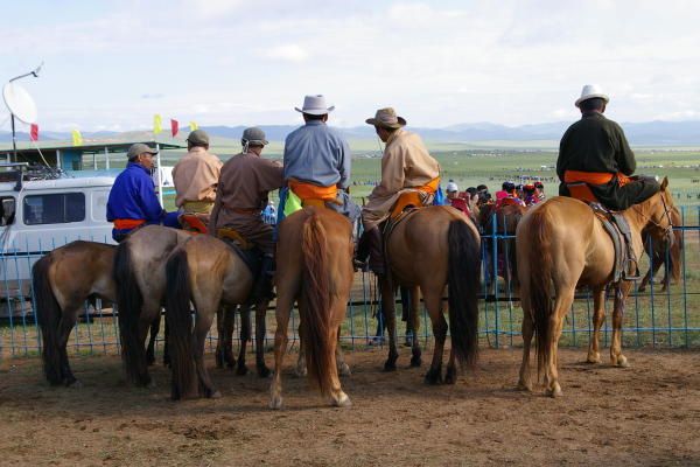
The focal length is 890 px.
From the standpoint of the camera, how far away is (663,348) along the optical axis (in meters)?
9.85

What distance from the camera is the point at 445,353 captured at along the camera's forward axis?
9812mm

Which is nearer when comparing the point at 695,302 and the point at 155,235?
the point at 155,235

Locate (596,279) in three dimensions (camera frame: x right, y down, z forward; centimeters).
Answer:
(232, 43, 835)

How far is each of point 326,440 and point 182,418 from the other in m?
1.49

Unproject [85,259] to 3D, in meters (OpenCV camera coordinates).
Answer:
(-2.63, 0.26, 8.82)

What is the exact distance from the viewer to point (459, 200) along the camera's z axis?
49.9ft

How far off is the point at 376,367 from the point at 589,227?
2775 millimetres

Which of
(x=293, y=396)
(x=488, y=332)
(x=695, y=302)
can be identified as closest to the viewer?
(x=293, y=396)

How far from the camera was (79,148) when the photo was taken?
920 inches

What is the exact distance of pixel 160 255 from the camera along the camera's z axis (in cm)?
849

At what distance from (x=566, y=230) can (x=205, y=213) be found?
407 centimetres

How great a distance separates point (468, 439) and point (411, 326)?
9.79ft

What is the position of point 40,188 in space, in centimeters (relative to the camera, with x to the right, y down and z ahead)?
(-485, -70, 1388)

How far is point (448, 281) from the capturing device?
812 cm

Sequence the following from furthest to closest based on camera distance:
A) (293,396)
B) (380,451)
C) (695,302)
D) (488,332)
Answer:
(695,302), (488,332), (293,396), (380,451)

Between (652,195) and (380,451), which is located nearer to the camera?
(380,451)

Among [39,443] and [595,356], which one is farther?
[595,356]

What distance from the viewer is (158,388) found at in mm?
8742

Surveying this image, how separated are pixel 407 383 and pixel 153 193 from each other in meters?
3.43

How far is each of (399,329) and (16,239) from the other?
6.29 metres

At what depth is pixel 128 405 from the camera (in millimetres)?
8078

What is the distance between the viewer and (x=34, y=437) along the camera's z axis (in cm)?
713
